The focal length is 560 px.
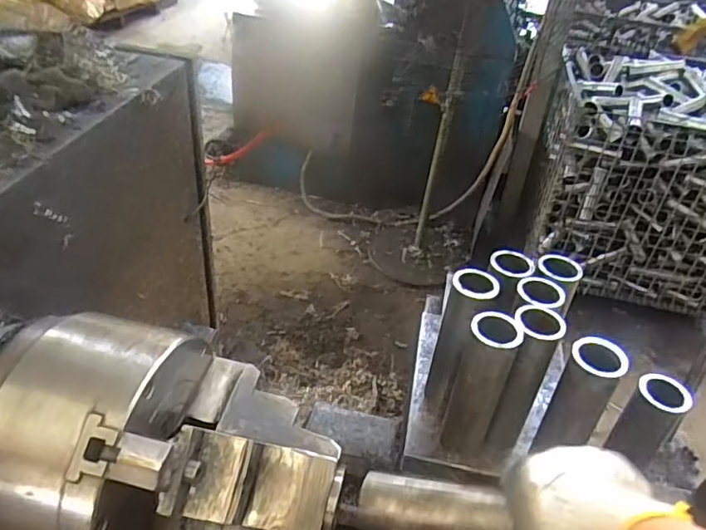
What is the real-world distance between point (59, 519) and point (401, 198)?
2.178 metres

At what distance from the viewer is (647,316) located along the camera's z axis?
208.0 cm

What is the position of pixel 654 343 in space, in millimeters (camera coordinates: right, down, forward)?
(1118, 291, 2087)

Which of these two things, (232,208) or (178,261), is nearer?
(178,261)

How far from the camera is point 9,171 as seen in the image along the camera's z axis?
50.4 centimetres

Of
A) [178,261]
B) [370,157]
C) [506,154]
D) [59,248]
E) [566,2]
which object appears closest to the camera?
[59,248]

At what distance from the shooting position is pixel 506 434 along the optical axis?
58.0 cm

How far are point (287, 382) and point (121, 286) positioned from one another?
97.9cm

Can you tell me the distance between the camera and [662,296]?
6.517ft

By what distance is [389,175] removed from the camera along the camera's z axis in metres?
2.413

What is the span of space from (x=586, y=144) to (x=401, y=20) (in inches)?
34.69

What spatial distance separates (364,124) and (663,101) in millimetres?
1086

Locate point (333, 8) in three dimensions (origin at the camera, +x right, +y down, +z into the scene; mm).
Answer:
(-76, -1000, 2199)

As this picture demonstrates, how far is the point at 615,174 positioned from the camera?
5.897 feet

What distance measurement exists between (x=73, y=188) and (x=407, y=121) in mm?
1871

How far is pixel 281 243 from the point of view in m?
2.323

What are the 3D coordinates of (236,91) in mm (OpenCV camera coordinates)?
(-499, -740, 2410)

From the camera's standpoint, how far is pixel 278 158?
246.2 centimetres

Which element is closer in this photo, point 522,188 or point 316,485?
point 316,485

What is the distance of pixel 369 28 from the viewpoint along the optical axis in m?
2.202

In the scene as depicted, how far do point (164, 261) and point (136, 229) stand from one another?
100 millimetres

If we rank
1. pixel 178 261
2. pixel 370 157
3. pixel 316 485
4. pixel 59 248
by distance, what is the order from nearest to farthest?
pixel 316 485 → pixel 59 248 → pixel 178 261 → pixel 370 157

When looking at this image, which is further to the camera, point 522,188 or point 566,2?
point 522,188
